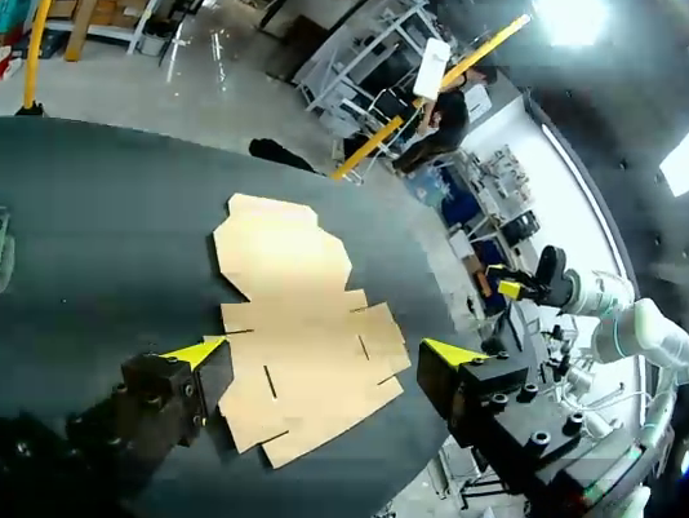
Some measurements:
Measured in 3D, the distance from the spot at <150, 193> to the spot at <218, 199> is 111 millimeters.
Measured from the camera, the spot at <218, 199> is 379 millimeters away.
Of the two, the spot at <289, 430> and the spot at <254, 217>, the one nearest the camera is the spot at <289, 430>.
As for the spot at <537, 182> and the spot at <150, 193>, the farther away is the spot at <537, 182>.
